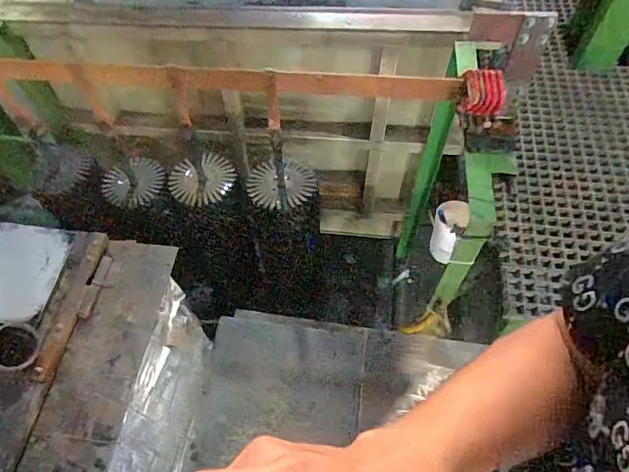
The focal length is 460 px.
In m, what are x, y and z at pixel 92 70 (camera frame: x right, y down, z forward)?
(-0.805, -0.599, 1.615)

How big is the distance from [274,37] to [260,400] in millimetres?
1134

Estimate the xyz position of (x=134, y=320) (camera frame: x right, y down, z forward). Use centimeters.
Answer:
(-41.4, 19.4, 103.2)

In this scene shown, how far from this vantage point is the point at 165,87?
167.4 cm

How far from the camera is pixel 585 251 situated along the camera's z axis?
147.1 cm

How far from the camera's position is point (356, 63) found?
5.165ft

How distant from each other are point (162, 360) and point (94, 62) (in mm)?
1128

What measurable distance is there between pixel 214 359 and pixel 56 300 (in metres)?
0.620

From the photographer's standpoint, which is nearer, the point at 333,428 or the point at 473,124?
the point at 473,124

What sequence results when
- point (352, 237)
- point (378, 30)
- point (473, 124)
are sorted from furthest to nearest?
1. point (352, 237)
2. point (378, 30)
3. point (473, 124)

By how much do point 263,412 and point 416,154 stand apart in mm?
1173

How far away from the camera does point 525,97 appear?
3.700 ft

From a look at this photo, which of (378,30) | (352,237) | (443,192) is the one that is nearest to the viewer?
(378,30)

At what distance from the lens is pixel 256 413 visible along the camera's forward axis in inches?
56.18

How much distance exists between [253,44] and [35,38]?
2.511 ft

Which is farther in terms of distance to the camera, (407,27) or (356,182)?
(356,182)

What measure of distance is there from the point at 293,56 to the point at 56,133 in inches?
33.11

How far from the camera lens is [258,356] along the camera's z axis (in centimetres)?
151.9

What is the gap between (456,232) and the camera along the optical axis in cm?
107.5

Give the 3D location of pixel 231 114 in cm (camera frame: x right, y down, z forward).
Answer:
(-33.3, -48.7, 182.2)

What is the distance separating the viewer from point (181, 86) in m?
1.676

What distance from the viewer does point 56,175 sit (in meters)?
1.620

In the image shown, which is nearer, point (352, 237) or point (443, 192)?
point (443, 192)
